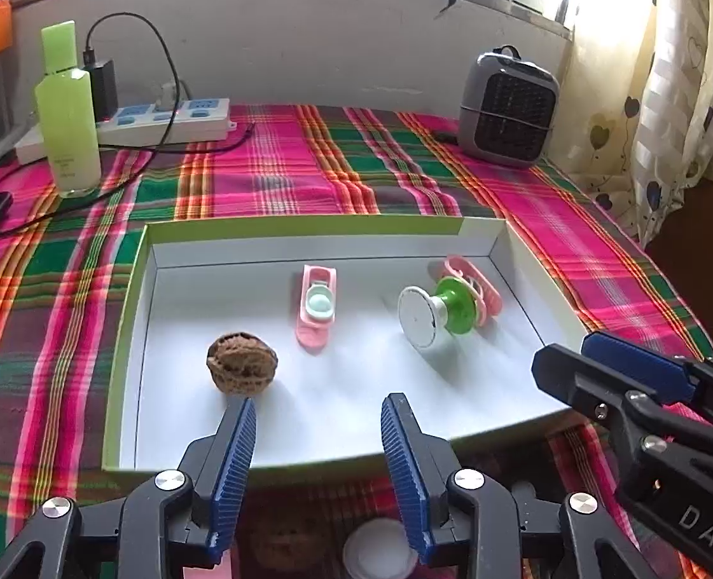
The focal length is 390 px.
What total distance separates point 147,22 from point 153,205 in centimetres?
36.5

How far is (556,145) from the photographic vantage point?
2.225 feet

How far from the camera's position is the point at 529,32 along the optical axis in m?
0.55

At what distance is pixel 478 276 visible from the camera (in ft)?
0.80

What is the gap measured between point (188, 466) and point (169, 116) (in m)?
0.39

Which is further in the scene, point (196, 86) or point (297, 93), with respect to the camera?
point (297, 93)

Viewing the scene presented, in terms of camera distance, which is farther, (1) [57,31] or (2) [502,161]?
(2) [502,161]

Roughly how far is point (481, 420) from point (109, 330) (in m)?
0.21

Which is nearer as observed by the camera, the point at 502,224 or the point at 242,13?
the point at 502,224

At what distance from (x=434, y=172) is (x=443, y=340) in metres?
0.23

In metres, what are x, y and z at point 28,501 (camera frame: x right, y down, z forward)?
(-0.144, 0.095, 0.109)

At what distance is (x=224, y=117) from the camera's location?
36.1 cm

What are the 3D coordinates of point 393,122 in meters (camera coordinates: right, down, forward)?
(0.053, -0.223, 0.490)

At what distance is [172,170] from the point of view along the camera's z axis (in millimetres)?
314

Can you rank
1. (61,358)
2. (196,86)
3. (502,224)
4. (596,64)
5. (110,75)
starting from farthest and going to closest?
1. (596,64)
2. (196,86)
3. (110,75)
4. (502,224)
5. (61,358)

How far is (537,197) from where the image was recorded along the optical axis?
0.40 meters

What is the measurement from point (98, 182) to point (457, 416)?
0.34 m

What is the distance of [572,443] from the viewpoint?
0.18 meters

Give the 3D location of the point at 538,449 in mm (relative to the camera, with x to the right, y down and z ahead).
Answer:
(98, 83, 180)

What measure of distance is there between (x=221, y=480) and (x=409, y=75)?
0.64 metres

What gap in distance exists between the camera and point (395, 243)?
0.26 m

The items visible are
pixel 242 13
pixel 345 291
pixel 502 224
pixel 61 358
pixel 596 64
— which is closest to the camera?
pixel 61 358

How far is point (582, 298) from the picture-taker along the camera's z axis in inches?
11.09
